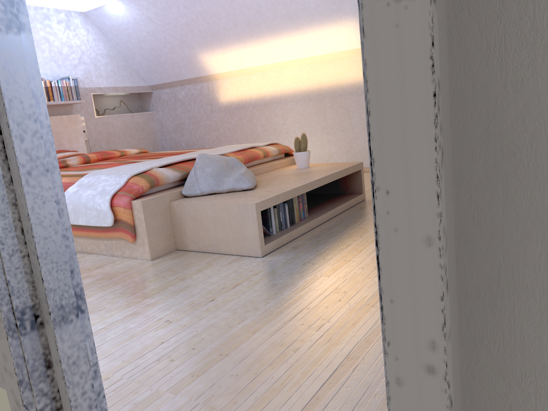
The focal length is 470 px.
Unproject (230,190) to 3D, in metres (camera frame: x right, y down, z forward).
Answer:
(-0.27, -0.09, 2.97)

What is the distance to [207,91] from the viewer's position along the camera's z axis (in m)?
6.19

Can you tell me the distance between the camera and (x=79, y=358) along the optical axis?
46.2 inches

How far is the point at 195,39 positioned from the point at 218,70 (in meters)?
0.49

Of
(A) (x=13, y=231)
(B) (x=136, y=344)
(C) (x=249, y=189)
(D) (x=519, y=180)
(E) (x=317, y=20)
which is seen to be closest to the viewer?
(D) (x=519, y=180)

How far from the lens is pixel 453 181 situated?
633 mm

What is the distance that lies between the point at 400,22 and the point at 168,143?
6.58m

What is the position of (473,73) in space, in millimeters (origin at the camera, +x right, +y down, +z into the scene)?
(249, -164, 590)

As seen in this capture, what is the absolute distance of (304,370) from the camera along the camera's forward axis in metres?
1.44

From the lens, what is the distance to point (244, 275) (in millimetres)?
2347

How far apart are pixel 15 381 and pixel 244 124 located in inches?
201

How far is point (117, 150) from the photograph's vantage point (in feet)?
16.4

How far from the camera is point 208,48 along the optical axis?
564 cm

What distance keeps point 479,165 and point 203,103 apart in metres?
5.94

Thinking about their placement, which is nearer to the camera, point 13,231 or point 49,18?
point 13,231

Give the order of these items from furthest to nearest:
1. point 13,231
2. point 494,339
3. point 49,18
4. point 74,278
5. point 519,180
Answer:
point 49,18 > point 74,278 > point 13,231 > point 494,339 > point 519,180

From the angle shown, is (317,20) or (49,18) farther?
(49,18)

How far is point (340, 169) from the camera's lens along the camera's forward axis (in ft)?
11.4

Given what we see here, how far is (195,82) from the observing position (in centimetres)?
625

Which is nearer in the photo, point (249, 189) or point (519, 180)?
point (519, 180)

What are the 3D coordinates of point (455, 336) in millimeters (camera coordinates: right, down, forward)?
(251, 181, 658)

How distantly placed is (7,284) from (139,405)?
534mm

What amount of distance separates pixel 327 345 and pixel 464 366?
0.92m
